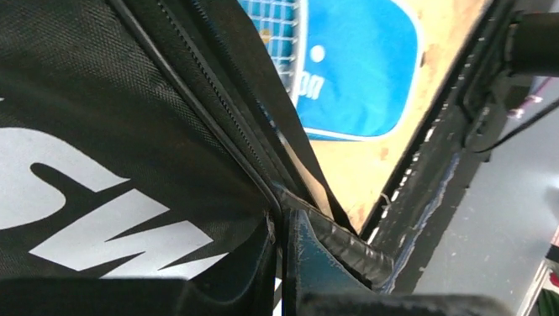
pixel (266,117) distance from viewpoint (cm):
21
pixel (90,271) distance from viewpoint (cm):
21
pixel (37,35) distance from viewpoint (cm):
16
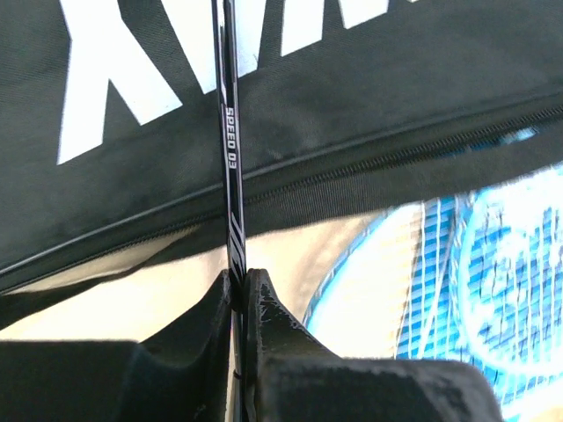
pixel (18,283) distance from viewpoint (cm):
13
pixel (56,26) distance from viewpoint (cm):
11
pixel (94,81) distance from viewpoint (cm):
12
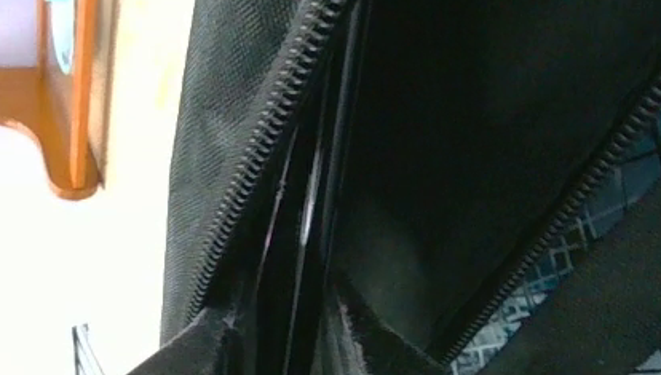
pixel (122,209) distance from viewpoint (cm):
53
pixel (506,228) distance from viewpoint (cm):
14
pixel (321,189) distance from viewpoint (cm):
12
